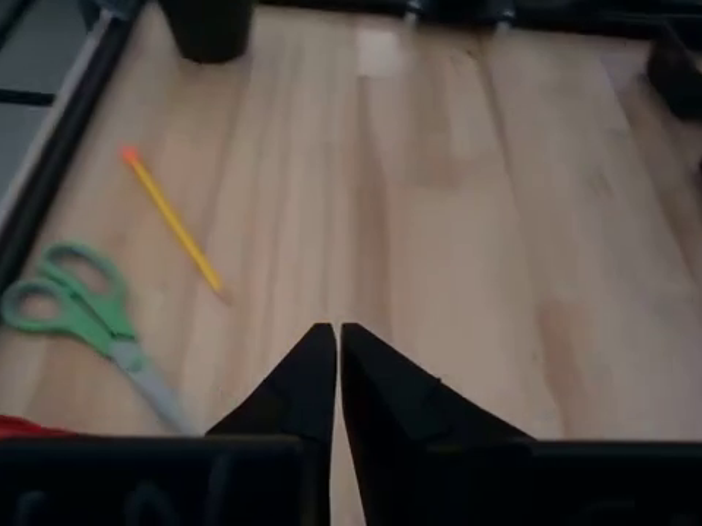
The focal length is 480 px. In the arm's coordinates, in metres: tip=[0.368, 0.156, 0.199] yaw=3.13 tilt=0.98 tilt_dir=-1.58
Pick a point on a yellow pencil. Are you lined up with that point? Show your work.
Yellow pencil: at (130, 155)
Where the gripper would land if it went straight down: (320, 507)
Offset right in the picture ≈ -0.161 m
Offset up in the picture ≈ 0.271 m
Picture right, in the arm's axes = (cos(yaw), sin(yaw)) = (cos(3.13), sin(3.13)) = (-1.000, 0.012)
Picture up, in the arm's axes = (-sin(yaw), cos(yaw)) = (-0.012, -1.000)
Move = offset right · picture right + offset up · picture up = -0.161 · (-1.000, 0.012) + 0.271 · (-0.012, -1.000) = (0.158, -0.273) m
Goal = tip + move = (0.368, 0.156) + (0.158, -0.273) = (0.526, -0.117) m
Distance to move = √(0.158² + (-0.273)²) = 0.315 m
Lined up (within 0.02 m)? 0.315 ≥ 0.02, so no
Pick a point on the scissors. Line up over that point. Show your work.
Scissors: at (91, 319)
Where the gripper would land if it went straight down: (320, 507)
Offset right in the picture ≈ -0.155 m
Offset up in the picture ≈ 0.111 m
Picture right, in the arm's axes = (cos(yaw), sin(yaw)) = (cos(3.13), sin(3.13)) = (-1.000, 0.012)
Picture up, in the arm's axes = (-sin(yaw), cos(yaw)) = (-0.012, -1.000)
Move = offset right · picture right + offset up · picture up = -0.155 · (-1.000, 0.012) + 0.111 · (-0.012, -1.000) = (0.154, -0.113) m
Goal = tip + move = (0.368, 0.156) + (0.154, -0.113) = (0.522, 0.043) m
Distance to move = √(0.154² + (-0.113)²) = 0.191 m
Lined up already (within 0.02 m)? 0.191 ≥ 0.02, so no
